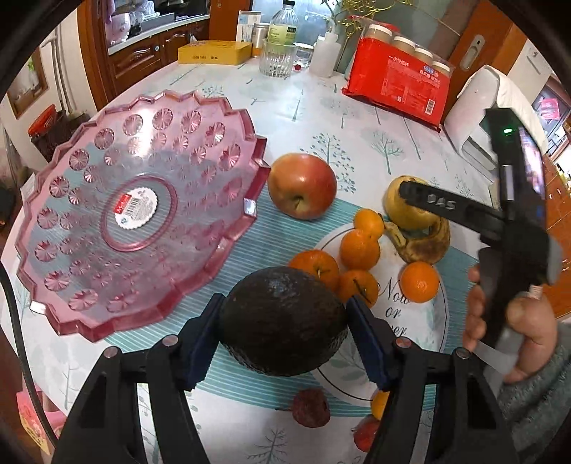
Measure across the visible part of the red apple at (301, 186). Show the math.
Physical size ≈ 6.2 cm
Edge pixels: (294, 217), (310, 154)
Size in the image = sqrt((310 - 294)^2 + (217 - 154)^2) = 65 px
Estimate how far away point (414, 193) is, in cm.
14.1
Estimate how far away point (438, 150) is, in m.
0.391
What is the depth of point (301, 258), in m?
0.178
